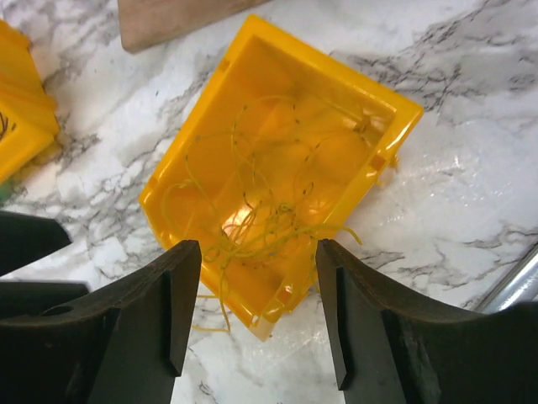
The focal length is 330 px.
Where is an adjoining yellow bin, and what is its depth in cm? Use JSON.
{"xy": [290, 135], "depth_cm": 26.4}
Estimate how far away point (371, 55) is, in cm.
24.9
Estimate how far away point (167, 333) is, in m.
0.10
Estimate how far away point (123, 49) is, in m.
0.34
